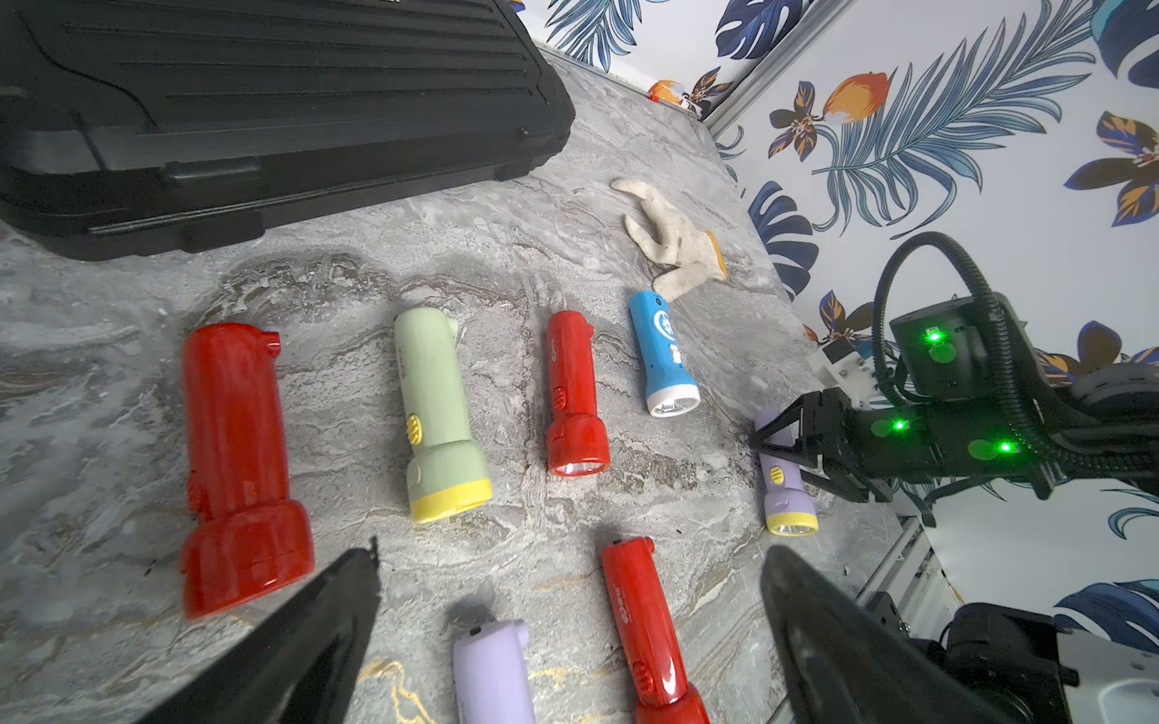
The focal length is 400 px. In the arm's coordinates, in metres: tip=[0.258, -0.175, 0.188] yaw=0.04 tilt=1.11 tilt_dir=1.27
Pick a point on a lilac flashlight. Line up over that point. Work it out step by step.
Lilac flashlight: pixel (492, 687)
Where the gripper would land: (390, 590)
Offset right in the picture ≈ 0.052 m
Offset up in the picture ≈ -0.041 m
Picture right, in the arm's axes = (cos(yaw), sin(yaw)) = (cos(0.04), sin(0.04)) = (0.999, 0.040)
Picture up, in the arm's axes = (-sin(yaw), cos(yaw)) = (-0.040, 0.999)
Move = offset right × picture right + offset up × picture up = 0.052 × (0.999, 0.040) + (-0.041) × (-0.040, 0.999) = (0.054, -0.039) m
New position = tip + move = (0.258, -0.175) + (0.054, -0.039) = (0.312, -0.214) m
Distance to move = √(0.054² + (-0.039)²) = 0.067 m
Lined up to begin with (within 0.02 m)? 0.067 ≥ 0.02, so no
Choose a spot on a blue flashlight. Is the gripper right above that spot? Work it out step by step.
Blue flashlight: pixel (673, 393)
Where the gripper would land: (390, 590)
Offset right in the picture ≈ 0.197 m
Offset up in the picture ≈ 0.140 m
Picture right, in the arm's axes = (cos(yaw), sin(yaw)) = (cos(0.04), sin(0.04)) = (0.999, 0.040)
Picture up, in the arm's axes = (-sin(yaw), cos(yaw)) = (-0.040, 0.999)
Move = offset right × picture right + offset up × picture up = 0.197 × (0.999, 0.040) + 0.140 × (-0.040, 0.999) = (0.191, 0.148) m
New position = tip + move = (0.258, -0.175) + (0.191, 0.148) = (0.449, -0.027) m
Distance to move = √(0.191² + 0.148²) = 0.242 m
Lined up (within 0.02 m)? 0.242 ≥ 0.02, so no
